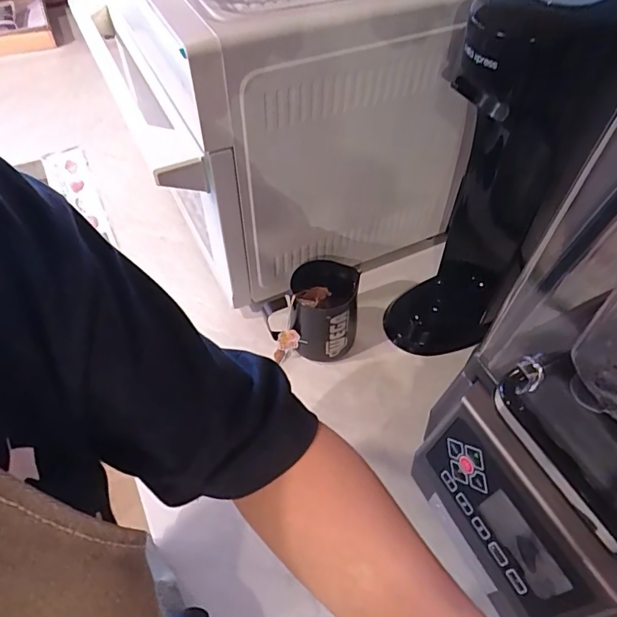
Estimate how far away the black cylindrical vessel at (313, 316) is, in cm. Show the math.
Edges: (314, 259), (315, 361)
True span ≈ 12.9 cm
Span in the image = √((315 − 314)² + (361 − 259)²) = 102 px
Focal length ≈ 470 px
Depth = focal length × true span / span in the image = 470 × 12.9 / 102 = 59.4 cm
